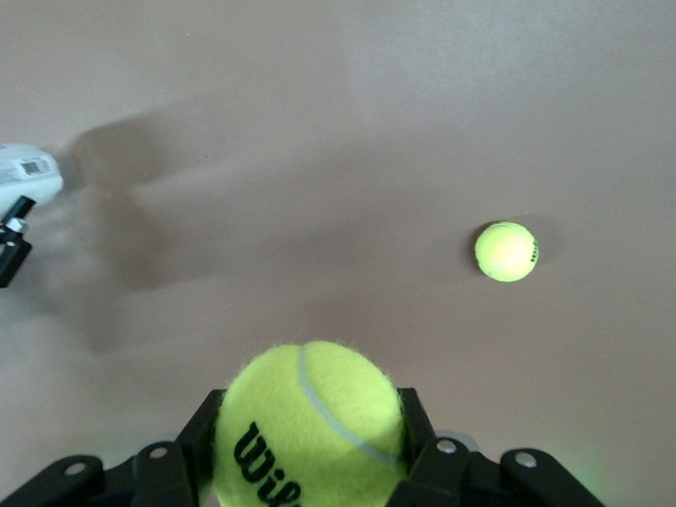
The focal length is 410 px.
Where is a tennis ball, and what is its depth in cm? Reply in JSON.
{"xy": [308, 435], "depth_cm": 10.9}
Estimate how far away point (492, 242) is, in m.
0.454
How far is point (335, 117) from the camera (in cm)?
47.4
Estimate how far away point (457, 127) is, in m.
0.458
